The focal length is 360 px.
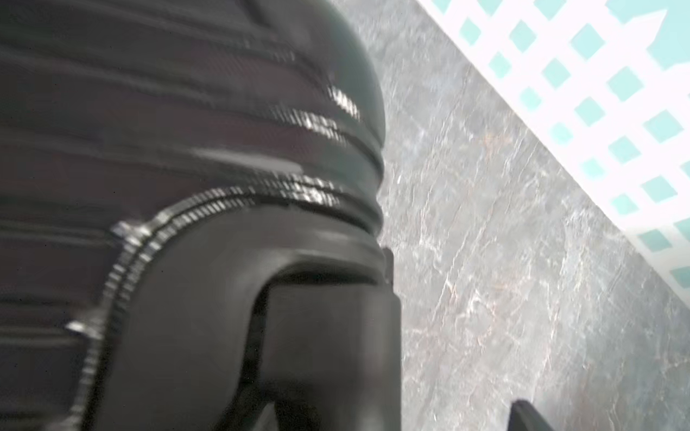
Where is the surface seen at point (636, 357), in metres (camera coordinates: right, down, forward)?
(0.318, 0.145, 0.362)

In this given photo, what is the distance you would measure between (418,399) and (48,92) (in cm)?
30.2

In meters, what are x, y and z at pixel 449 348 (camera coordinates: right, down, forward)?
(0.096, 0.112, 0.320)

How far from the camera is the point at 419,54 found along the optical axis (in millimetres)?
434

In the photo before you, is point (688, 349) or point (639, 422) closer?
point (639, 422)

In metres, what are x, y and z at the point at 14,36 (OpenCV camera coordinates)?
(-0.061, -0.031, 0.075)

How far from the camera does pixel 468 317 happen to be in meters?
0.334

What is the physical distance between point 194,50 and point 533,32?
481 mm

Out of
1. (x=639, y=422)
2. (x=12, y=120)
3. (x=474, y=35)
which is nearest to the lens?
(x=12, y=120)

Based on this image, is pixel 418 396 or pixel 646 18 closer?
pixel 418 396

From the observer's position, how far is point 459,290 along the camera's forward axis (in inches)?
13.41

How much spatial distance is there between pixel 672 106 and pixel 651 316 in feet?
0.732

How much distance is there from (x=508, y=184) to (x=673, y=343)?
25.8 centimetres

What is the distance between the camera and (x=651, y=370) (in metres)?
0.360

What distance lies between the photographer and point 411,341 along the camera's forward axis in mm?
314

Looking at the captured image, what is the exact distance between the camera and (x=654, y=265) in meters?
0.454

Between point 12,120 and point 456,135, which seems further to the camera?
point 456,135

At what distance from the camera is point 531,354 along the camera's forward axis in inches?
13.22

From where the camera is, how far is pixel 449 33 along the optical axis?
0.459m

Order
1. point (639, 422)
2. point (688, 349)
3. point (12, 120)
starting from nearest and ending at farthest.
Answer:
point (12, 120), point (639, 422), point (688, 349)

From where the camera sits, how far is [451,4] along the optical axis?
0.503m

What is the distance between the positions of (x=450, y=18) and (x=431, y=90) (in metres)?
0.126

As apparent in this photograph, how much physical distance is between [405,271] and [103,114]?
28.5cm
